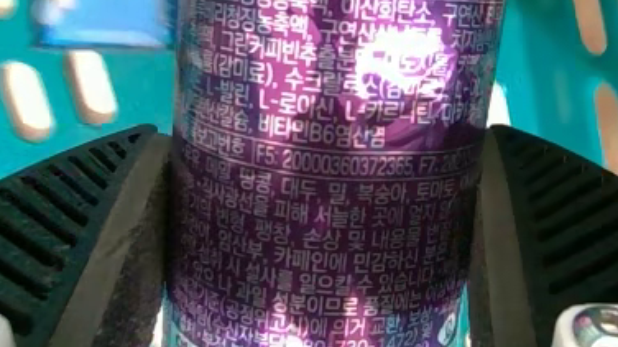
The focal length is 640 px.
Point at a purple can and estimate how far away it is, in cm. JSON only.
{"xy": [332, 32], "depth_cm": 9.0}
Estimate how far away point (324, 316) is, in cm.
9.8
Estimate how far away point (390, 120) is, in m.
0.094
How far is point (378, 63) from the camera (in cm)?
9.1
